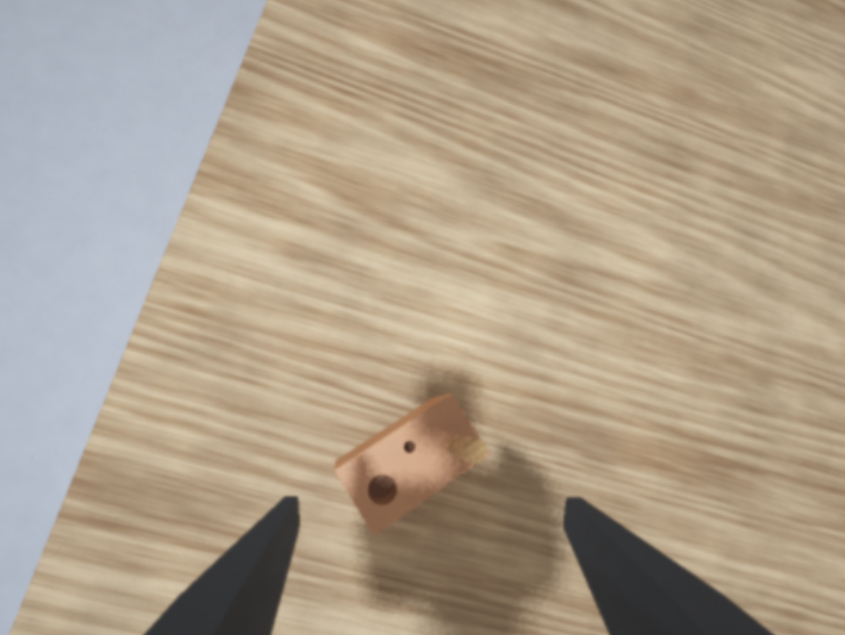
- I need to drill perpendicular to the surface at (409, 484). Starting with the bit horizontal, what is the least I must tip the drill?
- 90°
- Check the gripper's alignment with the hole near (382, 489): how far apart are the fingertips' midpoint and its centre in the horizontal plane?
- 0.012m
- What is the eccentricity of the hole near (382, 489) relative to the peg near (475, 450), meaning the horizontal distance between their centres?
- 0.046m
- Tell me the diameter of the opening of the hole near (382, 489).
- 0.016m
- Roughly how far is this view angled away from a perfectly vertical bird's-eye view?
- 18°
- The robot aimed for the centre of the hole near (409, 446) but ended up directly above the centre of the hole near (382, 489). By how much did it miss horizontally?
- 0.026m
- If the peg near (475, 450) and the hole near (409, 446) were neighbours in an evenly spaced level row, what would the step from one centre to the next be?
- 0.026m
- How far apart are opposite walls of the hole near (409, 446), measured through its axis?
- 0.007m
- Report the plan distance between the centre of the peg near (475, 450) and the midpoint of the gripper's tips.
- 0.038m
